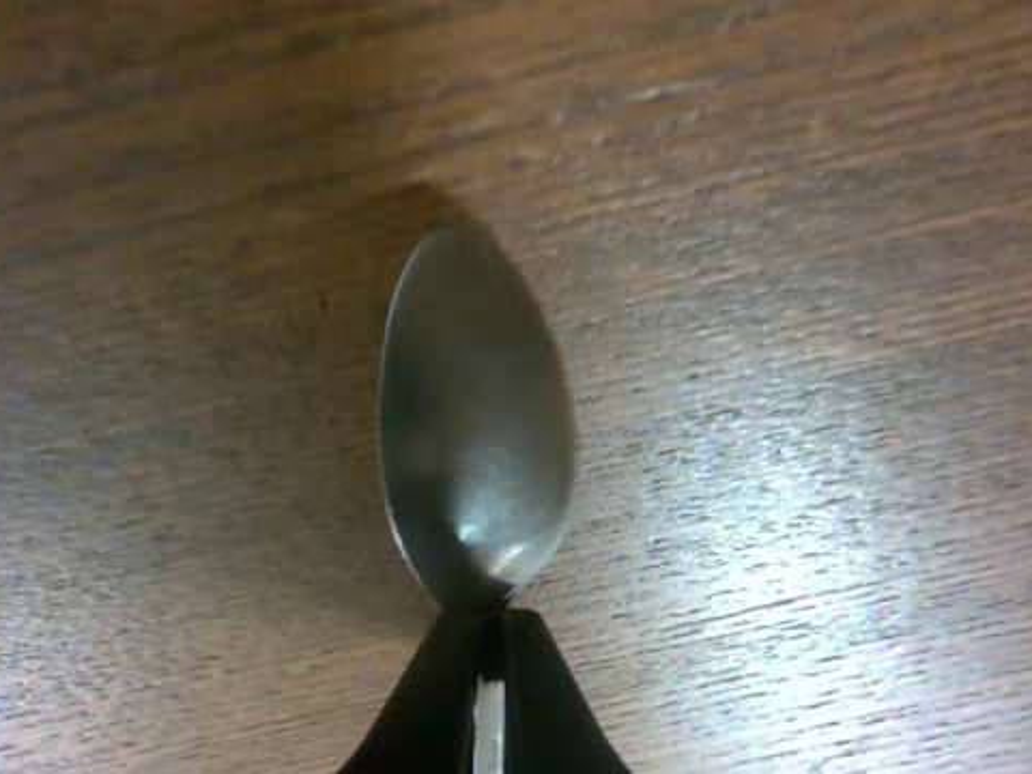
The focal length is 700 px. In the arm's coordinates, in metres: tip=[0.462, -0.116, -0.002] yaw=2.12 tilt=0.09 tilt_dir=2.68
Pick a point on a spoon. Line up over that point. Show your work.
Spoon: pixel (441, 461)
Spot straight below the gripper: (478, 613)
Gap right in the image ≈ -0.004 m
Gap up in the image ≈ 0.027 m
Image right, in the arm's axes = (cos(yaw), sin(yaw)) = (cos(2.12), sin(2.12)) = (-0.522, 0.853)
Image up, in the arm's axes = (-sin(yaw), cos(yaw)) = (-0.853, -0.522)
Move = gap right × image right + gap up × image up = -0.004 × (-0.522, 0.853) + 0.027 × (-0.853, -0.522) = (-0.021, -0.018) m
New position = tip + move = (0.462, -0.116) + (-0.021, -0.018) = (0.441, -0.134) m
Distance to move = √((-0.021)² + (-0.018)²) = 0.028 m
Lined up to begin with (within 0.02 m)? 0.028 ≥ 0.02, so no
